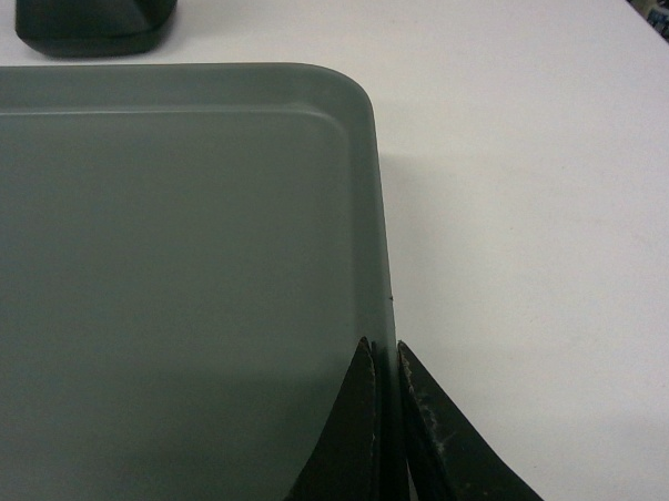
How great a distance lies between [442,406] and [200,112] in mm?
144

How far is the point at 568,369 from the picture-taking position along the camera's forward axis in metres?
0.158

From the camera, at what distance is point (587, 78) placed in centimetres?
30.3

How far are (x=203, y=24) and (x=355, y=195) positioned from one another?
0.285 meters

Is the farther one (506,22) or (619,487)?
(506,22)

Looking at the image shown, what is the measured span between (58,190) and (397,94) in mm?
208

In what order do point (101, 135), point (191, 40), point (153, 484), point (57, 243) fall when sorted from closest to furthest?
1. point (153, 484)
2. point (57, 243)
3. point (101, 135)
4. point (191, 40)

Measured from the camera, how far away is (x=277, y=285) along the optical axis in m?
0.127

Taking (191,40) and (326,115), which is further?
(191,40)

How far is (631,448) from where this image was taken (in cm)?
14.0

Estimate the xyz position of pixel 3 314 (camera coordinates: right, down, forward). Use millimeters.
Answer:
(-89, 17, 119)

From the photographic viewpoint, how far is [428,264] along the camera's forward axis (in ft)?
0.611

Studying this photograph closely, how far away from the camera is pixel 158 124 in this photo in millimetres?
171

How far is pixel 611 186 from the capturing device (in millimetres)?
225

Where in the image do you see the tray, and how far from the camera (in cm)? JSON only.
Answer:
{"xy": [162, 258], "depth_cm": 13.1}

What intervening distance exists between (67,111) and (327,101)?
0.337 ft

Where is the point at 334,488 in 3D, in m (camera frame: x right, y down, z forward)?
(0.000, 0.034, 0.062)

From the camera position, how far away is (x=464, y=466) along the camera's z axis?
6.6 centimetres
